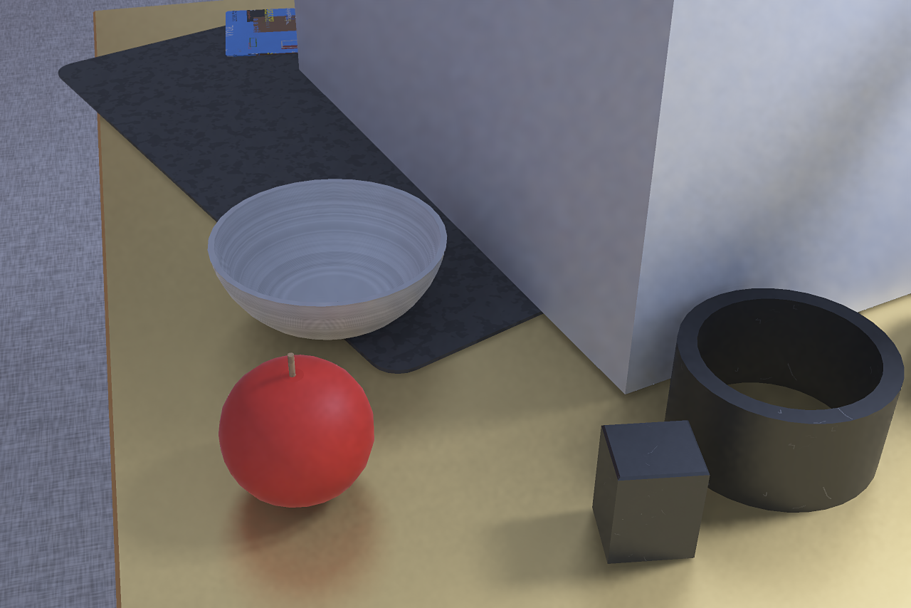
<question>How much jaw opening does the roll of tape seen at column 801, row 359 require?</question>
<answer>8.8cm.</answer>
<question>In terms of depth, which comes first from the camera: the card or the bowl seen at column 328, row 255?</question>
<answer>The bowl.</answer>
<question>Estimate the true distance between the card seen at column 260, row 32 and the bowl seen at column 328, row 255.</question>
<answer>32.5cm.</answer>
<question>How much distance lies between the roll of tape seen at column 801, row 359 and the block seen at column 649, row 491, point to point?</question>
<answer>13.9cm.</answer>
